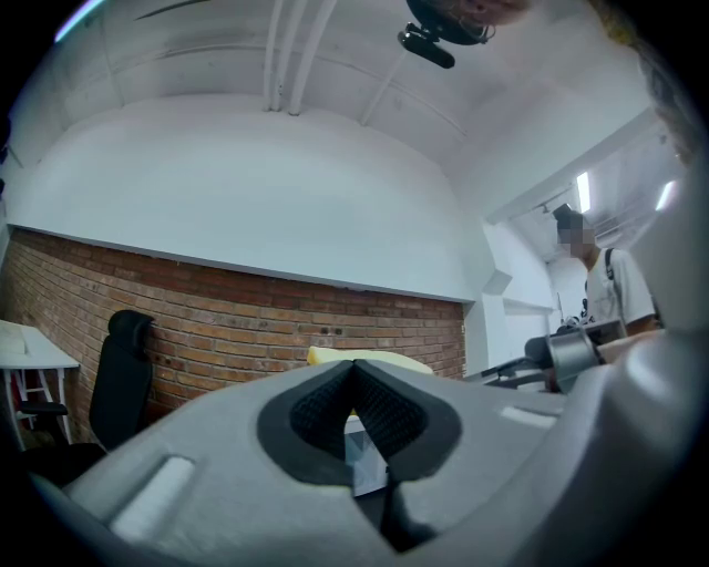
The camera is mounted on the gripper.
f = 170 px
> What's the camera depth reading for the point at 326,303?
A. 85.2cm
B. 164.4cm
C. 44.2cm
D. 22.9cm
A
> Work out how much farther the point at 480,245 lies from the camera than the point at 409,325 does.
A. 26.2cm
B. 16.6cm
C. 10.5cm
B
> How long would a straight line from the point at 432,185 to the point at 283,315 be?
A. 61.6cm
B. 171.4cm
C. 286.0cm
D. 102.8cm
B
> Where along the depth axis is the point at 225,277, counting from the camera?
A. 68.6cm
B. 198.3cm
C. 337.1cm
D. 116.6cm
A
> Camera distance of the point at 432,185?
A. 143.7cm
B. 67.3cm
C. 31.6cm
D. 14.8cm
A
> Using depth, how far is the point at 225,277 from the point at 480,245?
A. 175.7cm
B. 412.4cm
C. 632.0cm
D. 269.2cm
A
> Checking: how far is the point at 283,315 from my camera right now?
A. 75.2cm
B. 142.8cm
A
